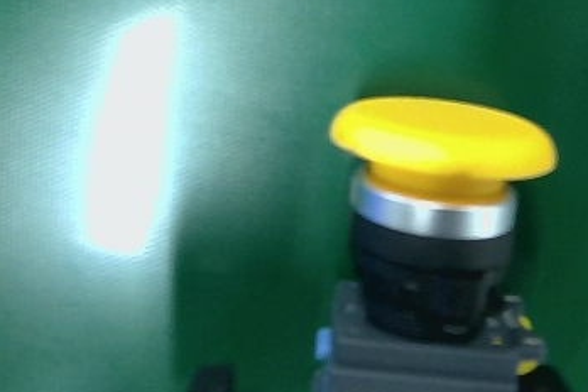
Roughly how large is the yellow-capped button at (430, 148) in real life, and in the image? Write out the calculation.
True size ≈ 4.2 cm
Endpoints: (331, 136), (554, 164)
Size in pixels = √((554 - 331)² + (164 - 136)²) = 225 px
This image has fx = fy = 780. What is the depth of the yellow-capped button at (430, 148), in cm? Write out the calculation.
Distance = focal length × true size / size in pixels = 780 × 4.2 / 225 = 14.6 cm
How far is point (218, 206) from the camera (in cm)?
16.3
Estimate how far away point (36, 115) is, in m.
0.16
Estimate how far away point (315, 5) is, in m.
0.16
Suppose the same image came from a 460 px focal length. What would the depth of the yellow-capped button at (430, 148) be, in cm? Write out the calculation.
Distance = focal length × true size / size in pixels = 460 × 4.2 / 225 = 8.6 cm
